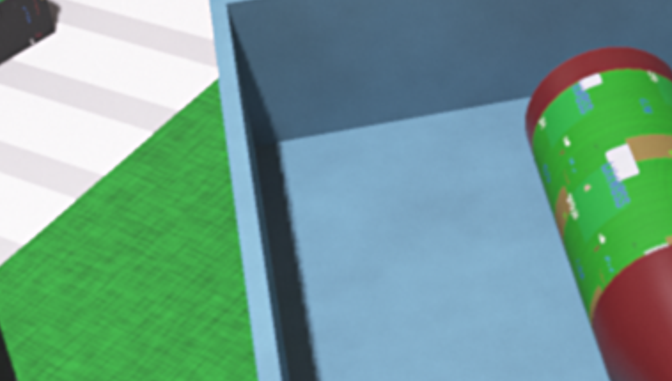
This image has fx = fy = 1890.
what depth is the bottle at (665,264) at
Roughly is fine.
=> About 61 centimeters from the camera.
How far is the point at (156,38) away from the bottle at (665,264)? Roughly is fine.
=> Best guess: 33 centimeters.
please estimate depth for the point at (460,133)
Roughly is fine.
=> Approximately 77 centimeters.
What's the length of the vector from the point at (286,349) to the point at (453,149)? Roughly is fine.
=> Best guess: 13 centimeters.
Camera distance of the point at (453,149)? Roughly is fine.
=> Roughly 77 centimeters from the viewpoint.
